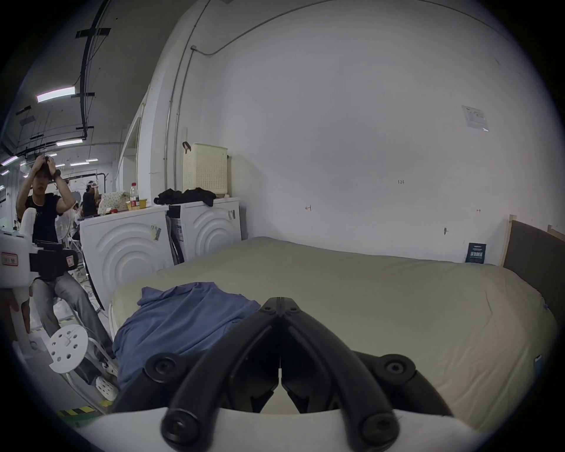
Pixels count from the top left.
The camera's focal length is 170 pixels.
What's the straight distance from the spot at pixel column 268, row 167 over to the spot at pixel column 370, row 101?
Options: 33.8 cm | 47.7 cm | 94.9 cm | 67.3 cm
94.9 cm

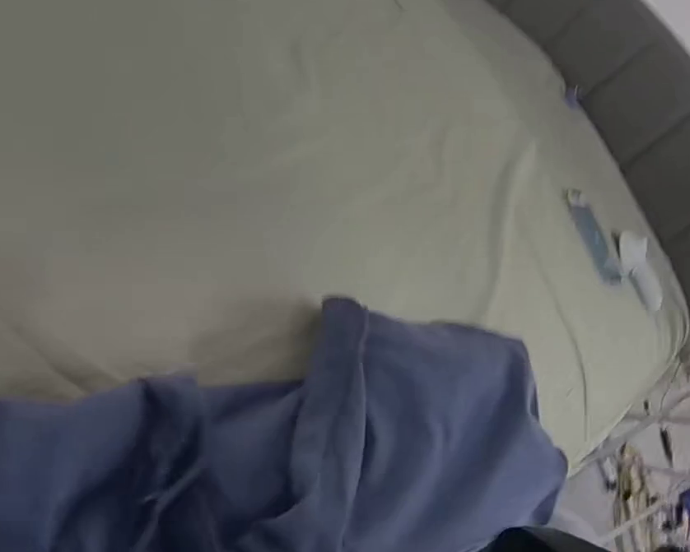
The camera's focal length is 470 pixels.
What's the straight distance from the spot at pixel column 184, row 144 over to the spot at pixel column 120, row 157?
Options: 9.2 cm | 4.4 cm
4.4 cm

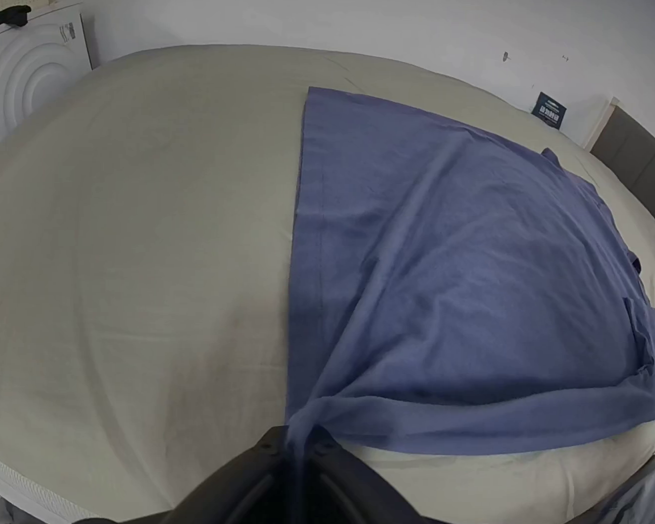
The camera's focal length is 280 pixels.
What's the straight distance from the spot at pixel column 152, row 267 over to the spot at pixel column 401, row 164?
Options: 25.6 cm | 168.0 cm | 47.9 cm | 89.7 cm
25.6 cm

